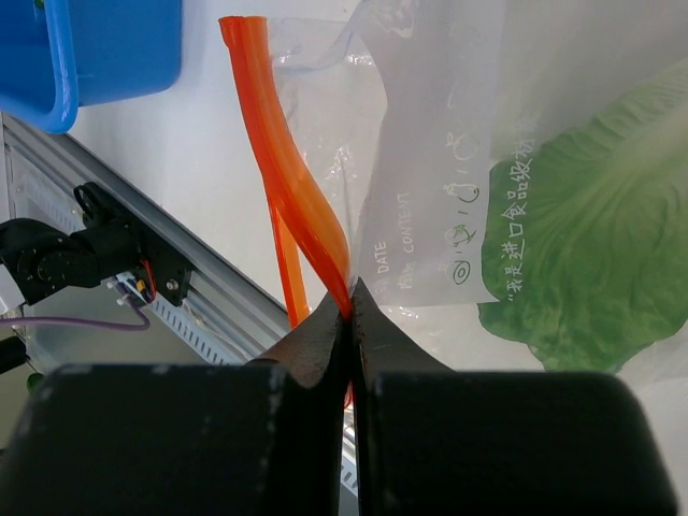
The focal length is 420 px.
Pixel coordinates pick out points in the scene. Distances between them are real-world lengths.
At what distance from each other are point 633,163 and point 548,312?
106 mm

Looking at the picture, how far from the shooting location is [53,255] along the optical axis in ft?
1.376

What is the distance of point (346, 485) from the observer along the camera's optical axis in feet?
1.522

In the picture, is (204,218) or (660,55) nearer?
(660,55)

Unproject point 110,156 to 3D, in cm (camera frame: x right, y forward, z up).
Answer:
(-29.2, 50.9, 12.8)

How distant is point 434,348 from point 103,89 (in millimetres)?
345

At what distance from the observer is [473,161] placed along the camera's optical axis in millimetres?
293

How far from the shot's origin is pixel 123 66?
344 mm

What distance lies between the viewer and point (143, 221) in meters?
0.501

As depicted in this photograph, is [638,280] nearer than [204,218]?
Yes

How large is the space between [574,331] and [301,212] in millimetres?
238

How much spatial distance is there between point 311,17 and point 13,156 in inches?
22.71

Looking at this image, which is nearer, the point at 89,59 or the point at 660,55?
the point at 660,55

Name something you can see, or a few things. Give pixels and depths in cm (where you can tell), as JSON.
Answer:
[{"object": "zipper", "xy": [306, 220], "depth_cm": 11.9}, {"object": "bag", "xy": [430, 173]}]

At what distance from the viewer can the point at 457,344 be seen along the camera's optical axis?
0.340 meters

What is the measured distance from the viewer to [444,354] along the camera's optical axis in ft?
1.148

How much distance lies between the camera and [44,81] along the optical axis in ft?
1.252

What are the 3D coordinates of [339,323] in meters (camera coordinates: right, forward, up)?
(-0.003, 0.109, -0.016)
